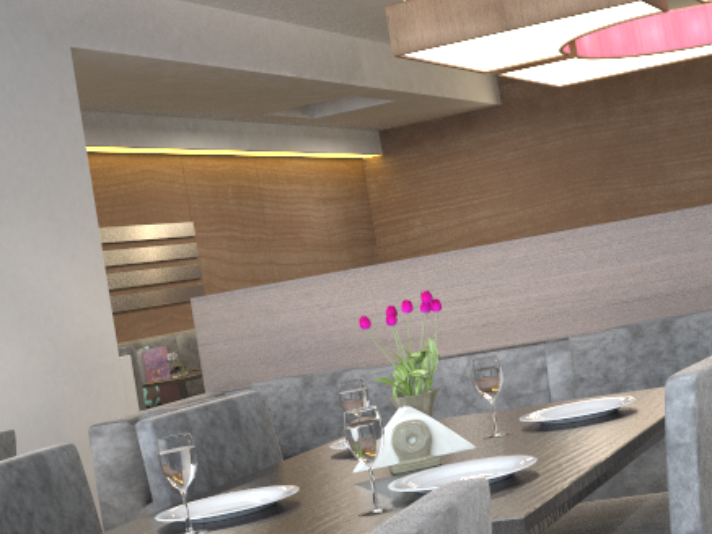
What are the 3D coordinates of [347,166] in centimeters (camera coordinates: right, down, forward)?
(-6, -82, 1178)

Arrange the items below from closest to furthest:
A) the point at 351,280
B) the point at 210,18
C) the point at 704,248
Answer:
1. the point at 704,248
2. the point at 351,280
3. the point at 210,18

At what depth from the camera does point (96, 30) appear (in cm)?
660

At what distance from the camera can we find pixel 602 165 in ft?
36.7

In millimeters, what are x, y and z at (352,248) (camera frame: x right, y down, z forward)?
(-19, -154, 11616)

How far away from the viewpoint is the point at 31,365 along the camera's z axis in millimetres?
5868

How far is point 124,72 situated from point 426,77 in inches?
130

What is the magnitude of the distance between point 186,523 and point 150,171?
7237 mm

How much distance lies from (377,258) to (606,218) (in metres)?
1.99

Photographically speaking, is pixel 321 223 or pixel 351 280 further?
pixel 321 223

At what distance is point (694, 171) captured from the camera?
35.6 feet

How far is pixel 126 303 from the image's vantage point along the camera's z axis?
872cm

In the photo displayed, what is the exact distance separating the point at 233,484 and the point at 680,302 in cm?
288

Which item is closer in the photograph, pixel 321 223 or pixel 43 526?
pixel 43 526

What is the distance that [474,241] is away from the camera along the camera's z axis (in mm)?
11669

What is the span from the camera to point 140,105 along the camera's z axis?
8.44 meters

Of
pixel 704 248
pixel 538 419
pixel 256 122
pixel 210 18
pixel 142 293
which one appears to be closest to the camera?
pixel 538 419

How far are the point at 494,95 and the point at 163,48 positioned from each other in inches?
188

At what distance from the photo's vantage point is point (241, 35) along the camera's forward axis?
25.6 ft

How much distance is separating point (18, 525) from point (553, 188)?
931 centimetres

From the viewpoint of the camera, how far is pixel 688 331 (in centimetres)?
483

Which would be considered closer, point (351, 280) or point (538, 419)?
point (538, 419)

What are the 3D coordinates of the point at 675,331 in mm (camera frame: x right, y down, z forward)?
(1086, 222, 4848)
